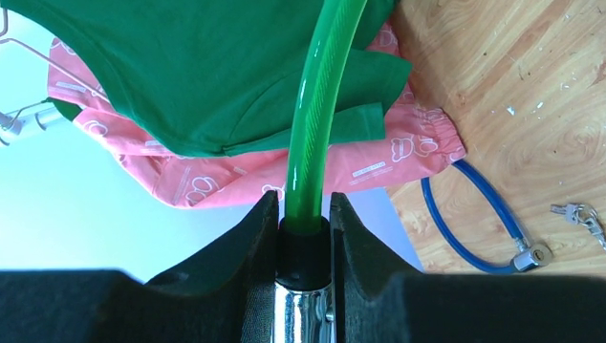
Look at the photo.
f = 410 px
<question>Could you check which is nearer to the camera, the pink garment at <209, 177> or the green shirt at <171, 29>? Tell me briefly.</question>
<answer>The green shirt is closer.</answer>
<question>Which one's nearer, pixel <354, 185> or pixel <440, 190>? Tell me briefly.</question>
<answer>Looks like pixel <354, 185>.</answer>
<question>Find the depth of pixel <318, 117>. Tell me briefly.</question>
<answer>11.3cm from the camera.</answer>
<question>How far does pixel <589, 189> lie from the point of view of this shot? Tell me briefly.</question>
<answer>I'd say 35.4cm.</answer>
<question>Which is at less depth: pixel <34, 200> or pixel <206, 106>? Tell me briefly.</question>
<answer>Pixel <206, 106> is nearer the lens.</answer>
